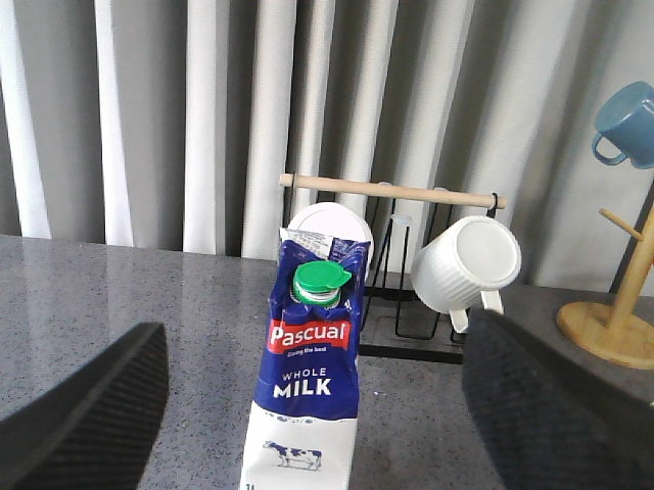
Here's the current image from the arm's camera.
Judge whether the surface at (x=125, y=279) lies more than 1.4 m away from the camera. (Y/N) N.
Is it the surface at (x=610, y=152) or the surface at (x=552, y=176) that's farther from the camera? The surface at (x=552, y=176).
Estimate the camera's range to the surface at (x=504, y=144). 0.670 m.
Any idea how far the surface at (x=610, y=152) is from the surface at (x=504, y=144)? 0.124 m.
Give the depth of the surface at (x=582, y=37) relative to the camera. 0.647 m.
Find which of the surface at (x=510, y=442) and the surface at (x=213, y=39) lies farther from the camera. The surface at (x=213, y=39).
